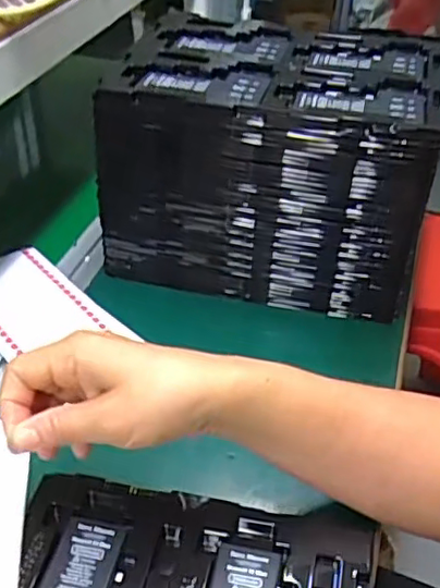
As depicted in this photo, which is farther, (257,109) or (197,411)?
(257,109)

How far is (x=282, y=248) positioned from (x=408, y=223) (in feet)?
0.355

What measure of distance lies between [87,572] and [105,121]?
1.146ft

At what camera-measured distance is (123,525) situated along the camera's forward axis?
41.5 cm

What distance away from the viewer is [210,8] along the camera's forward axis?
3.252 ft

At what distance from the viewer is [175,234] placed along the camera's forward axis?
607 mm

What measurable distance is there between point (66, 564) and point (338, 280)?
330 mm

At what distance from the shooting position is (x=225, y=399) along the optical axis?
1.176 ft

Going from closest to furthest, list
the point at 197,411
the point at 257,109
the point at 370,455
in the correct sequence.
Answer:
the point at 197,411 → the point at 370,455 → the point at 257,109

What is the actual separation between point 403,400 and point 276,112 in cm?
24.4

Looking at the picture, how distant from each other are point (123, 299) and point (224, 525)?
29.9 cm

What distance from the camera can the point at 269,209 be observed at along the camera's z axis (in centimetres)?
56.8

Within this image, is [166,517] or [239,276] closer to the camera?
[166,517]

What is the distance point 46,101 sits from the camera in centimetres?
110.7

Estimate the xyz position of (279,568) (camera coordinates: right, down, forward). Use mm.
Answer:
(36, 168, 395)

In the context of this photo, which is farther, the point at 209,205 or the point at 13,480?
the point at 209,205

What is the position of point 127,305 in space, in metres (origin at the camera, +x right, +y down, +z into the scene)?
(-0.090, 0.012, 0.660)

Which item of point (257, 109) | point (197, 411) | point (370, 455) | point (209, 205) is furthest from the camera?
point (209, 205)

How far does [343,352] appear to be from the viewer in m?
0.642

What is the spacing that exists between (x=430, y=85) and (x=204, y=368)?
35.3 centimetres

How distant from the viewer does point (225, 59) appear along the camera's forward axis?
0.617 metres

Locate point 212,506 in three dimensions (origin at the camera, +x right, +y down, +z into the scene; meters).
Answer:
(-0.005, 0.138, 0.424)

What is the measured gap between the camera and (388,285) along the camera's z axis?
58.9 cm
